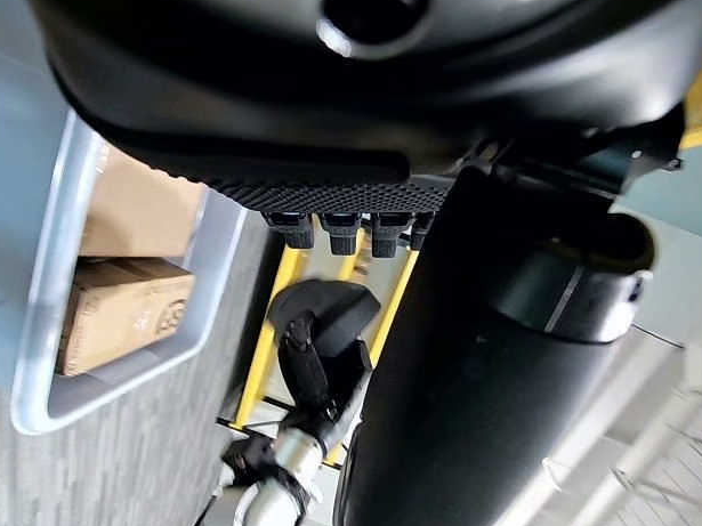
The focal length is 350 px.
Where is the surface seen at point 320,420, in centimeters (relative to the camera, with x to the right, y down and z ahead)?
(-3.0, 15.5, 33.4)

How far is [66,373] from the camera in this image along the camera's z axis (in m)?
0.487

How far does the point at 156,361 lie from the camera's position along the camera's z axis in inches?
26.13

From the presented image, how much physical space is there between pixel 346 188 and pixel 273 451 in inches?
11.78

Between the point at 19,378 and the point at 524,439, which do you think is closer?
the point at 524,439

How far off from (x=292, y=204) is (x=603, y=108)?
0.075 metres

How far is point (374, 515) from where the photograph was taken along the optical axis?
3.08 inches

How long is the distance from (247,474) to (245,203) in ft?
0.877

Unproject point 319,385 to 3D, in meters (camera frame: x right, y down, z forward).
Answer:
(-0.032, 0.122, 0.342)

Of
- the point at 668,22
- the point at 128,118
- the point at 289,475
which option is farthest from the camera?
the point at 289,475

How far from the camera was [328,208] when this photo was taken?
0.104 metres

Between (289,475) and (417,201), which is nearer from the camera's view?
(417,201)

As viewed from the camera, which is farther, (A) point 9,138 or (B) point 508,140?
(A) point 9,138

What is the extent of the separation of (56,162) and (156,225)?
0.273 meters

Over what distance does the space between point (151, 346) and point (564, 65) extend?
78.4 cm

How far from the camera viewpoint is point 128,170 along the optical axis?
1.718 feet

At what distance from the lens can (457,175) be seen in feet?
0.203

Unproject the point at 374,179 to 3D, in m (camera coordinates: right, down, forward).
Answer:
(0.004, -0.015, 0.064)

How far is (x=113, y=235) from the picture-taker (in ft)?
1.751

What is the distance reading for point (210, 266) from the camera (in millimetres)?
734

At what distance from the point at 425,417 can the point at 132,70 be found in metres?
0.071

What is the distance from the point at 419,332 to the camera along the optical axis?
6.3 cm

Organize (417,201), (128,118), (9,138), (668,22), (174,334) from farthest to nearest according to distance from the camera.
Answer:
1. (174,334)
2. (9,138)
3. (417,201)
4. (128,118)
5. (668,22)
